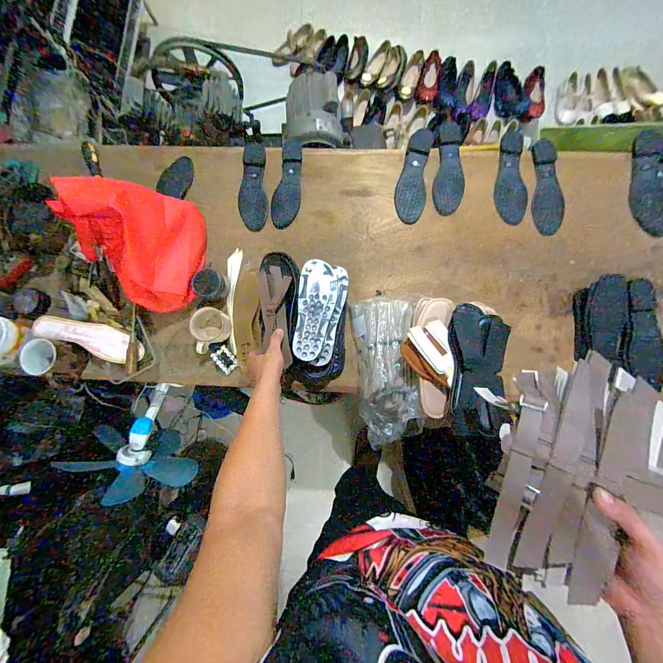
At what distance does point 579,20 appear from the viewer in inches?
58.27

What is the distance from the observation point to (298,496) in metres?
1.34

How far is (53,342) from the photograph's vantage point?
2.419 feet

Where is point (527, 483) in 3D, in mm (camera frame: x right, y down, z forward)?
(247, 192, 405)

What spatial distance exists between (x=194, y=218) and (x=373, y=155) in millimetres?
498

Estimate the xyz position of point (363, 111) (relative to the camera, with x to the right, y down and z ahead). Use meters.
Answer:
(0.153, -1.050, 1.527)

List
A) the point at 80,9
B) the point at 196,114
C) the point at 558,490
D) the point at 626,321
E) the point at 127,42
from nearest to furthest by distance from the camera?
the point at 558,490
the point at 626,321
the point at 196,114
the point at 80,9
the point at 127,42

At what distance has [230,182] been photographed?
2.833 ft

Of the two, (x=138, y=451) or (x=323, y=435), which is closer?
(x=138, y=451)

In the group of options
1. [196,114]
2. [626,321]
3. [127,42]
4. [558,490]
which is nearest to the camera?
[558,490]

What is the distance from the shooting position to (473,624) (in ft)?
0.97

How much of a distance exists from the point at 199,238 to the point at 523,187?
829mm

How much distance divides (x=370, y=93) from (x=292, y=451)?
169.6 centimetres

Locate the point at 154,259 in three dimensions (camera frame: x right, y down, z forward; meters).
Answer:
(-0.407, -0.166, 0.736)

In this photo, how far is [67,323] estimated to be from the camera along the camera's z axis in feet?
2.45

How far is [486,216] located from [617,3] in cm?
171.4

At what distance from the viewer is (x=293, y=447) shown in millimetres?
1398

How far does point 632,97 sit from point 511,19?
701 mm

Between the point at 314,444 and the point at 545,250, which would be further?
the point at 314,444

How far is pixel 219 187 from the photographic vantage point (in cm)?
86.0

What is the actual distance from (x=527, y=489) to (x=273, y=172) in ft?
2.84

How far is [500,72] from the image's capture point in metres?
1.53

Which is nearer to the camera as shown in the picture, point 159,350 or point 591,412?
point 591,412
